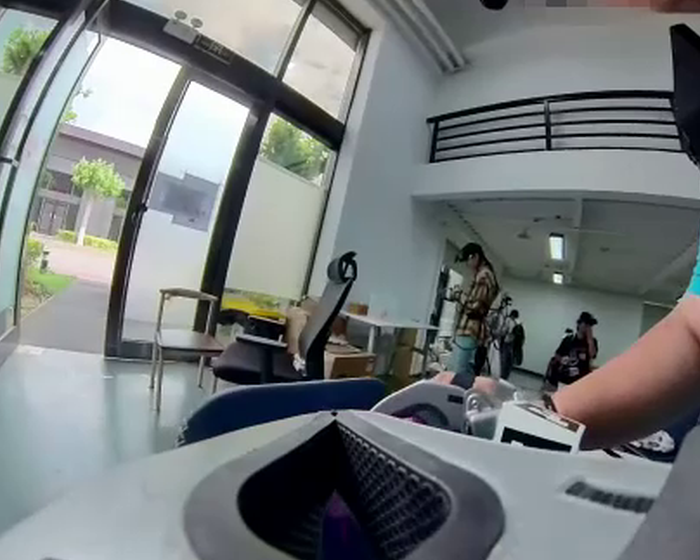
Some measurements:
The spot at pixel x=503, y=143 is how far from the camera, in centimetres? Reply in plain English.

Looking through the camera, the spot at pixel x=503, y=143 is about 273.6 centimetres away.

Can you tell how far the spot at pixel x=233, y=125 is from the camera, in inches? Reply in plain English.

In this image, the depth of the spot at pixel x=233, y=125 is roughly 78.1 inches.

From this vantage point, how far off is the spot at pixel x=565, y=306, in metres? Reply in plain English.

Seen from the camera, the spot at pixel x=565, y=306 lies at a depth of 4.762 metres.

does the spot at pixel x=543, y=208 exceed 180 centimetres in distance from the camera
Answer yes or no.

yes

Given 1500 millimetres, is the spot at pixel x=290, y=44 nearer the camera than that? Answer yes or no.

no

